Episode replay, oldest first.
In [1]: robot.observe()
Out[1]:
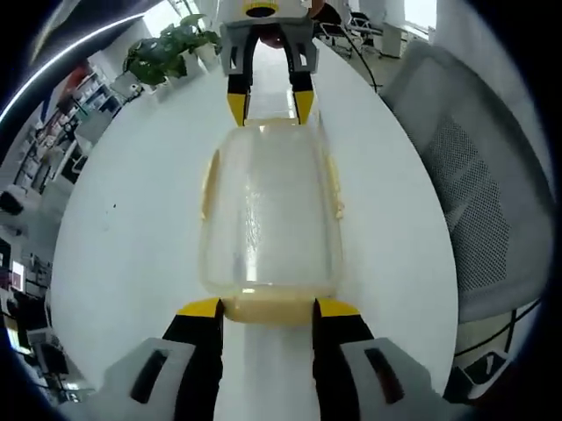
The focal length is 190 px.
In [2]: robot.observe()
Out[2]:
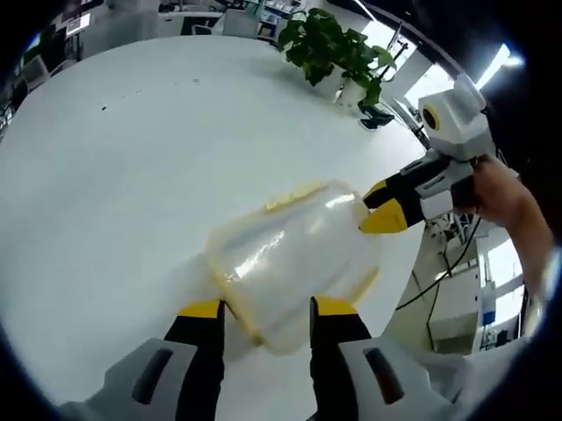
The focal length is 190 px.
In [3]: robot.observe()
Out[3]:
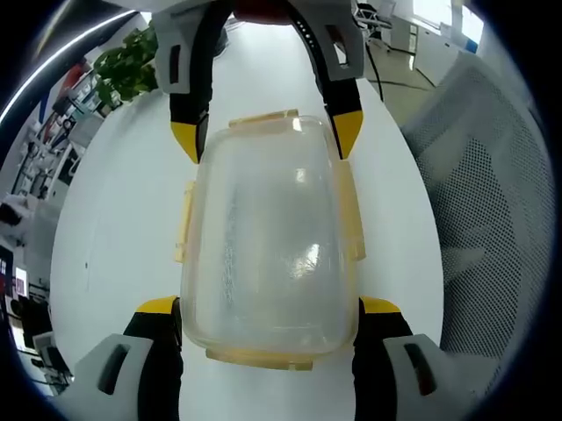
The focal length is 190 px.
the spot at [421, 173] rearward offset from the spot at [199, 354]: 1.7 in
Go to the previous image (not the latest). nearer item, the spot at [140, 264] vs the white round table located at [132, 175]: The spot at [140, 264]
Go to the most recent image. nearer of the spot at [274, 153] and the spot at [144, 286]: The spot at [274, 153]
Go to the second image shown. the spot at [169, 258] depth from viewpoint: 6.5 in
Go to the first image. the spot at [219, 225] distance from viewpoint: 5.9 in
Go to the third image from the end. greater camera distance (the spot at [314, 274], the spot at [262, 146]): The spot at [262, 146]
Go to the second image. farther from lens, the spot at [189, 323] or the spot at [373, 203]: The spot at [373, 203]
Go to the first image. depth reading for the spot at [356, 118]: 10.6 in
